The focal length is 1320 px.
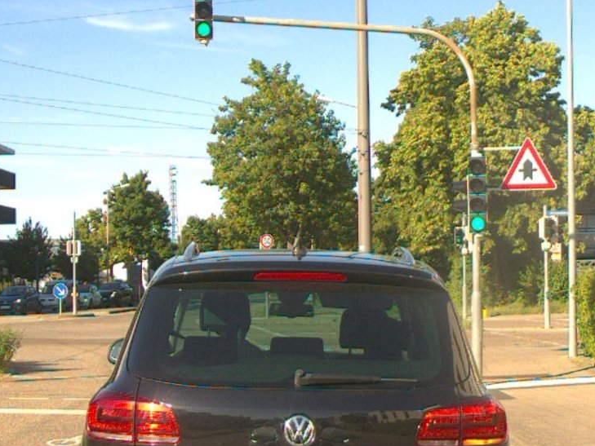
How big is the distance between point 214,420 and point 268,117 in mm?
64029

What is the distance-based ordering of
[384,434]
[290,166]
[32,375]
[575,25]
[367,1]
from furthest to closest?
[290,166], [367,1], [575,25], [32,375], [384,434]

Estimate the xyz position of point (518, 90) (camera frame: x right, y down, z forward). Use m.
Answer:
(8.36, -4.78, 49.84)

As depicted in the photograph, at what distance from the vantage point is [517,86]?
51084 mm

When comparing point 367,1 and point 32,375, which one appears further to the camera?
point 367,1

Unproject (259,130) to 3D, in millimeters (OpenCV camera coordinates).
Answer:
(-1904, -4476, 66766)

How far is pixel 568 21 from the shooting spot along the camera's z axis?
77.9 feet

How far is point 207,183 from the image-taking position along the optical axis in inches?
2760

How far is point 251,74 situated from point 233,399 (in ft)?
215

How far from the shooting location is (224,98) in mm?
69154

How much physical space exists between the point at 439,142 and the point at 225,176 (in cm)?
1999

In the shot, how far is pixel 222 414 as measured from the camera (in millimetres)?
4707

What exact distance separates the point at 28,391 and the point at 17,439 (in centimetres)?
577

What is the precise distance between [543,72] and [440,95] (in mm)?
4691

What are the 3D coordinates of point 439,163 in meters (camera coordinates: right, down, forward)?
(5.32, -2.11, 49.22)

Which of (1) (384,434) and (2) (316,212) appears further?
(2) (316,212)

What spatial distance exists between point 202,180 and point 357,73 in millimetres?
20036

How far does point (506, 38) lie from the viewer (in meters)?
50.0

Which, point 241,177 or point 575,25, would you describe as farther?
point 241,177

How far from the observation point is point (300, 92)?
69.3 metres

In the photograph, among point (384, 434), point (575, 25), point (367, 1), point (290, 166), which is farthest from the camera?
point (290, 166)

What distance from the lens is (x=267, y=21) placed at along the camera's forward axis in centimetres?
1977

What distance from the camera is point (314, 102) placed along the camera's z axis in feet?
219
